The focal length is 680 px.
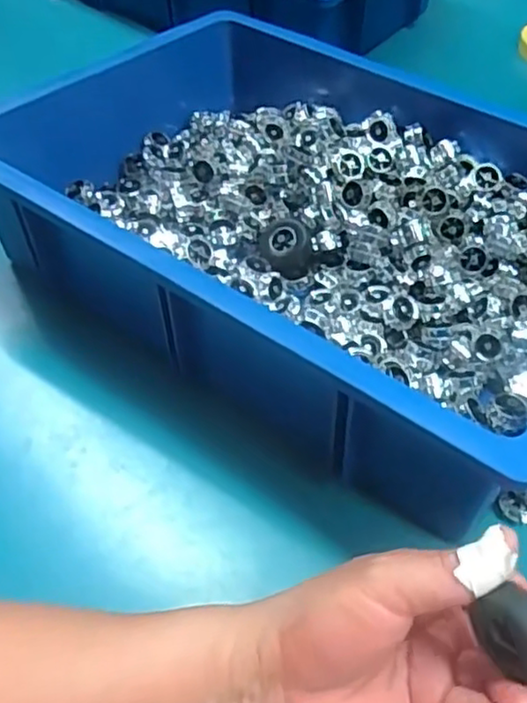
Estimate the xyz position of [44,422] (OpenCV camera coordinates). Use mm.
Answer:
(-544, 170, 1811)

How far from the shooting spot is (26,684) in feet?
0.947

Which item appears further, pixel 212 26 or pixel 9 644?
pixel 212 26

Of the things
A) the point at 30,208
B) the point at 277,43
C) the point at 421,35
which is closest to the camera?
the point at 30,208

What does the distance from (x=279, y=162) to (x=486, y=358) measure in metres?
0.239

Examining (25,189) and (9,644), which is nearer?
(9,644)

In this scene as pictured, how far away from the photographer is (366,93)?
59.3 cm

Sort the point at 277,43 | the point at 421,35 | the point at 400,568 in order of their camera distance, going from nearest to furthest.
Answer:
the point at 400,568
the point at 277,43
the point at 421,35

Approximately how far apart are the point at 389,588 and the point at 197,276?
197mm

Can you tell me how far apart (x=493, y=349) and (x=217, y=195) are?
26.6 centimetres

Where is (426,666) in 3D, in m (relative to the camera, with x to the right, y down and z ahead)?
(0.073, 0.134, 0.296)

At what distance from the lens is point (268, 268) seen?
0.513 metres

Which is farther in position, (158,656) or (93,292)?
(93,292)

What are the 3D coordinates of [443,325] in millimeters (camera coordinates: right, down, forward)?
(126, -20, 455)

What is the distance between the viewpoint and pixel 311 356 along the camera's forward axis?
1.111 ft

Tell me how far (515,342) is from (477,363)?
0.096 feet

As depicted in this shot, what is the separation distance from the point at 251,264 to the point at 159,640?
290 mm

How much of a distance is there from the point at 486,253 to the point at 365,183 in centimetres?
11.2

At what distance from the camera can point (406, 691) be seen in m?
0.294

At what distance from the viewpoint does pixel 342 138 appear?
0.547 metres

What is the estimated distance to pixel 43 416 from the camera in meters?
1.829

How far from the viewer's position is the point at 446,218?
19.89 inches

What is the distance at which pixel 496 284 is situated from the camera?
0.484 metres
